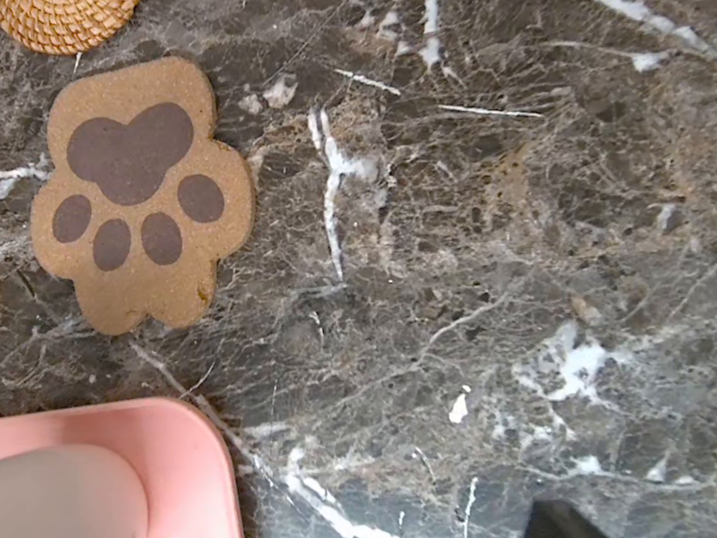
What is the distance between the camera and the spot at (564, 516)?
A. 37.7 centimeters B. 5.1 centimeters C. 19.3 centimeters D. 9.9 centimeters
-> D
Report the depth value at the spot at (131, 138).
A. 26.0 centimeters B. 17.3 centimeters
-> A
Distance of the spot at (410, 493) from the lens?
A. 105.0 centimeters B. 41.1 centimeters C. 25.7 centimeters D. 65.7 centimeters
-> C
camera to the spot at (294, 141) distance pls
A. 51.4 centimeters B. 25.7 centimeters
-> B
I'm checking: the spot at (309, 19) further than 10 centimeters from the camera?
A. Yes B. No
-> A
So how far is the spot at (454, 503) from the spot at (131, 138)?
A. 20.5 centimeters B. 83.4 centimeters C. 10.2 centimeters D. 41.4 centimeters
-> A
